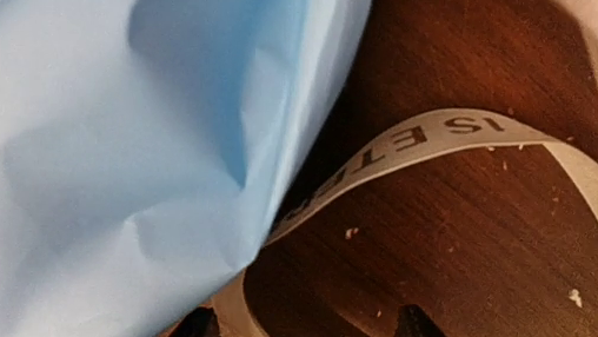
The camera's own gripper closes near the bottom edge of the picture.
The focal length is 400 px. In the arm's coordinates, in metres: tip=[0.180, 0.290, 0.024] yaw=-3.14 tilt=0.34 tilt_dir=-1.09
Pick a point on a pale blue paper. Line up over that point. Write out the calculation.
Pale blue paper: at (93, 127)
Where the gripper would land: (312, 300)
Gap right in the picture ≈ -0.019 m
Gap up in the picture ≈ 0.058 m
Picture right, in the arm's axes = (cos(yaw), sin(yaw)) = (cos(-3.14), sin(-3.14)) = (-1.000, -0.002)
Picture up, in the arm's axes = (-sin(yaw), cos(yaw)) = (0.002, -1.000)
Move = gap right × picture right + gap up × picture up = -0.019 × (-1.000, -0.002) + 0.058 × (0.002, -1.000) = (0.019, -0.058) m
Goal = tip + move = (0.180, 0.290) + (0.019, -0.058) = (0.199, 0.232) m
Length of the move = √(0.019² + (-0.058)²) = 0.061 m
Lined up already (within 0.02 m)? 0.061 ≥ 0.02, so no
